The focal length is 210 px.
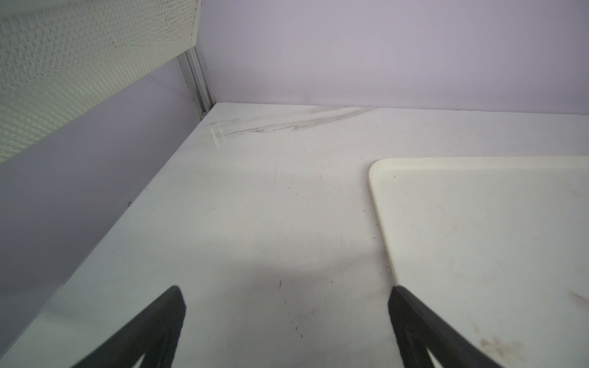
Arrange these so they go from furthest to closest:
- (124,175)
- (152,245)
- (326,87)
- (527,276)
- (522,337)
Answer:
(326,87) → (124,175) → (152,245) → (527,276) → (522,337)

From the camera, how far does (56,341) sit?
16.4 centimetres

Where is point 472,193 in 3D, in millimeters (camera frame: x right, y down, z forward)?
(200, 13, 225)

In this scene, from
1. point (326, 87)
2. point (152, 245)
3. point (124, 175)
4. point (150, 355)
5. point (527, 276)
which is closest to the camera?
point (150, 355)

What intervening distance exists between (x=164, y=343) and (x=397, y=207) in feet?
0.71

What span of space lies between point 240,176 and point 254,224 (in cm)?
7.7

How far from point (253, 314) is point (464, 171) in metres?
0.28

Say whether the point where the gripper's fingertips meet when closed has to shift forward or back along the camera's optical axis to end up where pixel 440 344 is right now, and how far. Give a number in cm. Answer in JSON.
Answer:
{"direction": "back", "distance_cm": 3.0}

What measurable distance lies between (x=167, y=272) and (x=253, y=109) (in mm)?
294

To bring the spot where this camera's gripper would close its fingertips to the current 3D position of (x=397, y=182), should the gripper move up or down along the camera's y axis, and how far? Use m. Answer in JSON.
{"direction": "up", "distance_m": 0.050}

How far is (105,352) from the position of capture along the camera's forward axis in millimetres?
61

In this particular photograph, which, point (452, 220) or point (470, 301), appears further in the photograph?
point (452, 220)

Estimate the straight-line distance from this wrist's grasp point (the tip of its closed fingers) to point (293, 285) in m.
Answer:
0.09

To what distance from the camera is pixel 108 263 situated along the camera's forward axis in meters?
0.21

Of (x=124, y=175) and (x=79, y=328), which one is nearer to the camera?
(x=79, y=328)

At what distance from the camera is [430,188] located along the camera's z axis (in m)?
0.24

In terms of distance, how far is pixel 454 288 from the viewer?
165 mm

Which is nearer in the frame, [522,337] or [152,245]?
[522,337]

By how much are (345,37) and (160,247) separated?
379 millimetres

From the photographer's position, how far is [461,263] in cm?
17.8

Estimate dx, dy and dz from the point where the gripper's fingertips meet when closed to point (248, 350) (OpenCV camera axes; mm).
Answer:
(-30, 65, 55)

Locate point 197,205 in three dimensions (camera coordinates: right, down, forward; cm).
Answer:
(-11.0, 2.7, 24.7)

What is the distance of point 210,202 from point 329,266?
152mm

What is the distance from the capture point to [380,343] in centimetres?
14.8

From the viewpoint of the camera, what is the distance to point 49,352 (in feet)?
0.52

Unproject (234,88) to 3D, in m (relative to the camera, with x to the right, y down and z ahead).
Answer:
(-0.112, -0.176, 0.419)

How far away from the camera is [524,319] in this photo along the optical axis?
14.9 cm
